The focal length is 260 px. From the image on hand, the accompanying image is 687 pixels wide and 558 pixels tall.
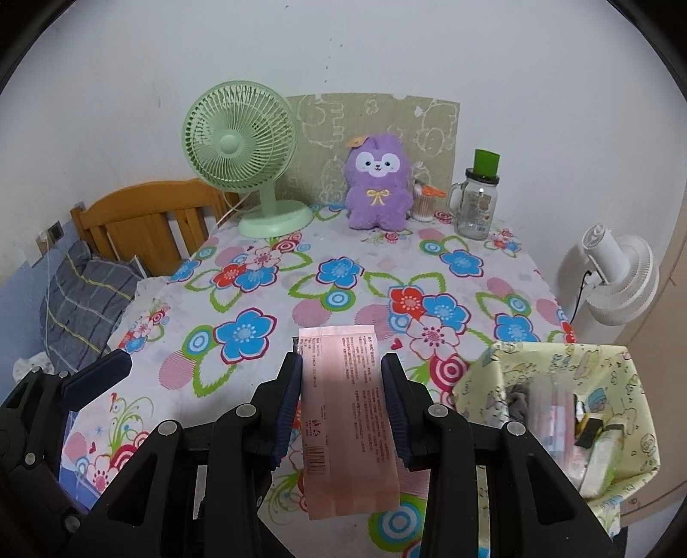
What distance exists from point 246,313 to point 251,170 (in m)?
0.242

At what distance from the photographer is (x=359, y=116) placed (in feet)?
1.620

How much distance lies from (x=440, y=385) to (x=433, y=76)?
594mm

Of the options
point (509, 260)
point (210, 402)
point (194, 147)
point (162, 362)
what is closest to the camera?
point (210, 402)

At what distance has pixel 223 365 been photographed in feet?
0.943

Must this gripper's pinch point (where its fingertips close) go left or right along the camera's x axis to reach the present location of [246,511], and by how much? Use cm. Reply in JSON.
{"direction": "left", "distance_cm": 2.2}

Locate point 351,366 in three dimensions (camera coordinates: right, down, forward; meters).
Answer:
(0.004, 0.033, 0.118)

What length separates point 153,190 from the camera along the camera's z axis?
0.620m

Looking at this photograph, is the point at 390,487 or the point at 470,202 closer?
the point at 390,487

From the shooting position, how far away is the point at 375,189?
484mm

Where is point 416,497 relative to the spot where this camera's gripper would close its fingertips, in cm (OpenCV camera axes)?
(6.4, 14.0, 4.3)

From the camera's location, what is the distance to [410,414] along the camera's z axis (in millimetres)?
77

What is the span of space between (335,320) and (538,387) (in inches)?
9.75

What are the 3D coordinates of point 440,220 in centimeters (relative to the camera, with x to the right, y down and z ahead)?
(22.7, -16.9, 56.1)

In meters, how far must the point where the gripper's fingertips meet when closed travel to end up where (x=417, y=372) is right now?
0.175

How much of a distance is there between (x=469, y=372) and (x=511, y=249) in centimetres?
39.4

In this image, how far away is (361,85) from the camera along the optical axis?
0.443 m

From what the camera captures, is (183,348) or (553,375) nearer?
(553,375)

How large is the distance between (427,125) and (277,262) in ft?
1.461

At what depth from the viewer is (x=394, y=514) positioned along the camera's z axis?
16.2cm

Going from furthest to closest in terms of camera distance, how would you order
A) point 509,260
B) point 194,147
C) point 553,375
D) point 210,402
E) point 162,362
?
point 509,260 > point 194,147 > point 162,362 > point 210,402 > point 553,375

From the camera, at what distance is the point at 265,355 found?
0.983 feet

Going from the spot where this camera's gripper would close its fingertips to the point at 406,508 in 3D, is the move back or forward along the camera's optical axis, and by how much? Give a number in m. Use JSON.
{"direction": "forward", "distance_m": 0.036}

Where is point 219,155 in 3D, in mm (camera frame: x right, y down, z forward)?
(-203, -233, 364)

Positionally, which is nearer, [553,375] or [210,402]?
[553,375]

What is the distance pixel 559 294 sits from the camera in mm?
690

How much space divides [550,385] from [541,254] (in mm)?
657
